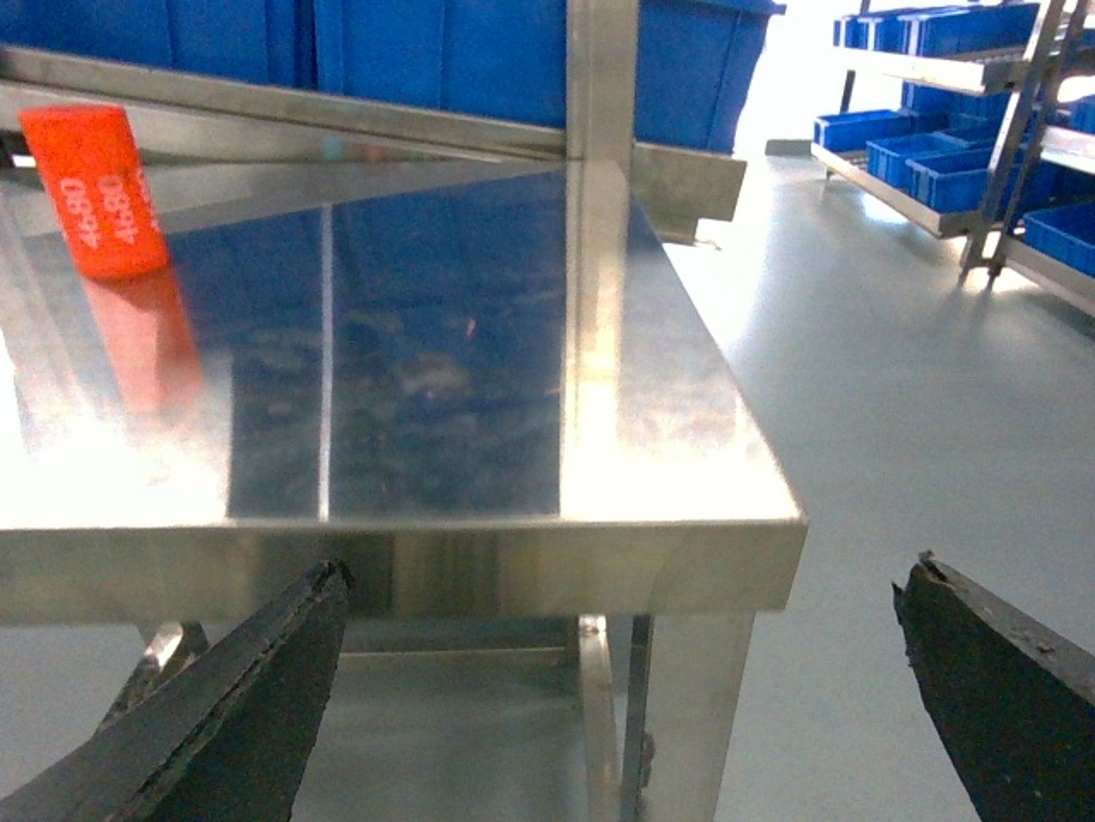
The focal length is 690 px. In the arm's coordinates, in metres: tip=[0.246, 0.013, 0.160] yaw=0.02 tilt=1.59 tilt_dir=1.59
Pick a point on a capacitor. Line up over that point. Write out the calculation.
Capacitor: pixel (100, 166)
Spot straight below the gripper: (603, 797)
Gap right in the image ≈ -0.247 m
Gap up in the image ≈ 0.291 m
Image right, in the arm's axes = (cos(yaw), sin(yaw)) = (cos(0.02), sin(0.02)) = (1.000, 0.020)
Image up, in the arm's axes = (-sin(yaw), cos(yaw)) = (-0.020, 1.000)
Move = gap right × image right + gap up × image up = -0.247 × (1.000, 0.020) + 0.291 × (-0.020, 1.000) = (-0.253, 0.286) m
Goal = tip + move = (0.246, 0.013) + (-0.253, 0.286) = (-0.007, 0.299) m
Length of the move = √((-0.253)² + 0.286²) = 0.382 m
Lined up already (within 0.02 m)? 0.382 ≥ 0.02, so no
